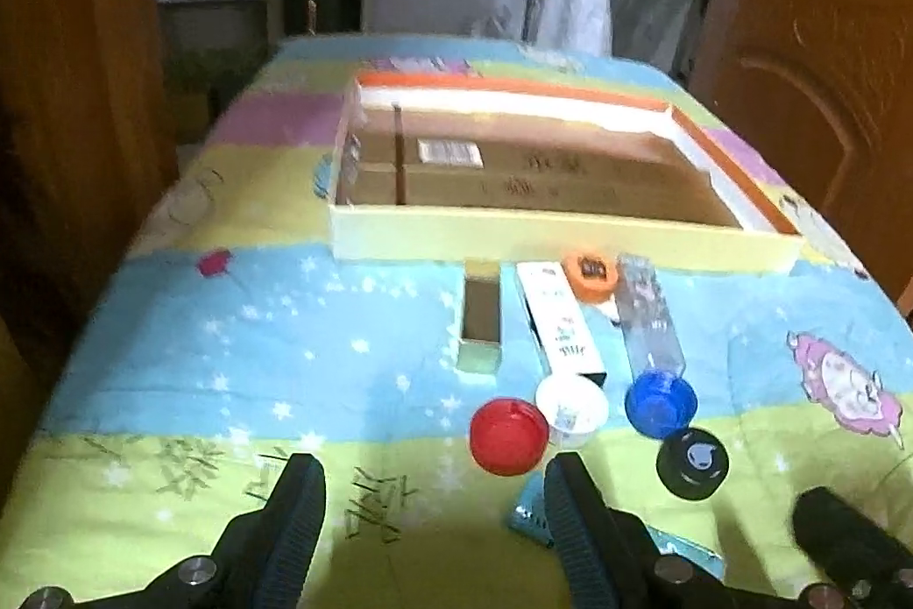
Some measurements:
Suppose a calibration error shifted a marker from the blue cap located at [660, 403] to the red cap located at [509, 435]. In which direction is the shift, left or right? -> left
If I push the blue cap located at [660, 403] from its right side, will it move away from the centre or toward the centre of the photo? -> toward the centre
